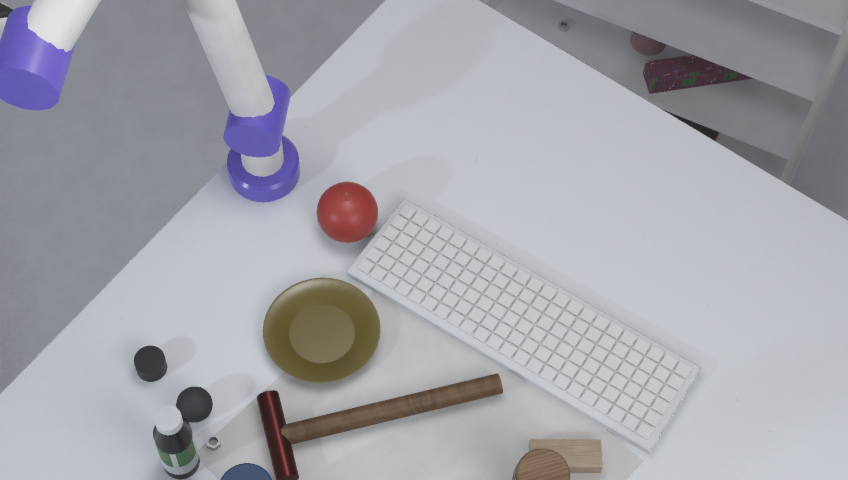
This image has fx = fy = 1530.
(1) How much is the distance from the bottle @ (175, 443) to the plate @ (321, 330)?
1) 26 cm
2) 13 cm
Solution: 1)
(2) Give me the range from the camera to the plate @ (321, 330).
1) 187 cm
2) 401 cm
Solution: 1)
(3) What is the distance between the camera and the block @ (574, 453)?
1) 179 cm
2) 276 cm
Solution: 1)
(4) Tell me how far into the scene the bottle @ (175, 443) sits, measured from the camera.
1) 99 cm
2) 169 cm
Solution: 2)
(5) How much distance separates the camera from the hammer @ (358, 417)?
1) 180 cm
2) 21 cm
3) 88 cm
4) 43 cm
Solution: 1)
